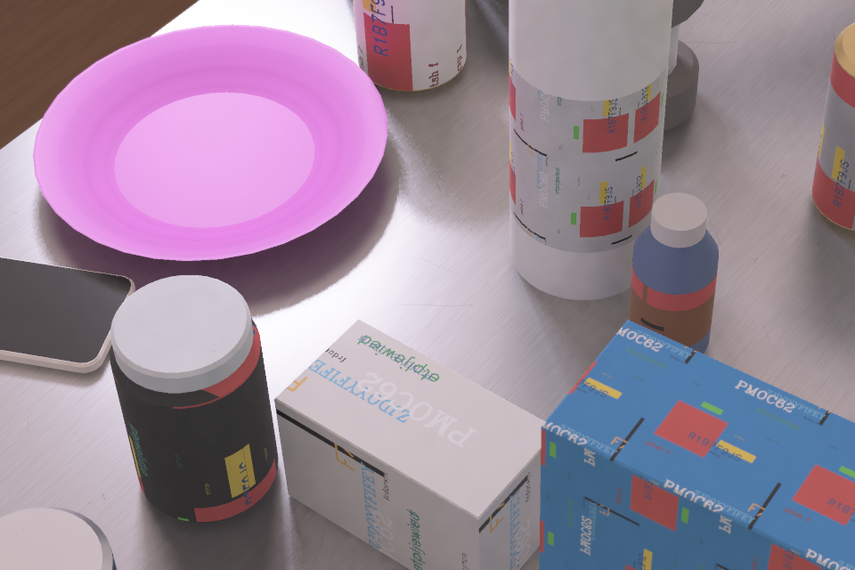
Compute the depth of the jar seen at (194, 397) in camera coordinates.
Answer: 91.2 centimetres
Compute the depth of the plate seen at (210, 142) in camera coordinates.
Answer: 119.5 centimetres
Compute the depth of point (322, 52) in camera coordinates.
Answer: 122.7 centimetres
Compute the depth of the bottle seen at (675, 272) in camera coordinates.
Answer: 100.1 centimetres
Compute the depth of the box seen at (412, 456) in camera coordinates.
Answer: 91.0 centimetres
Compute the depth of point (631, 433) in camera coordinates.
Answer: 61.7 centimetres
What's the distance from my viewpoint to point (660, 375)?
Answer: 63.4 centimetres
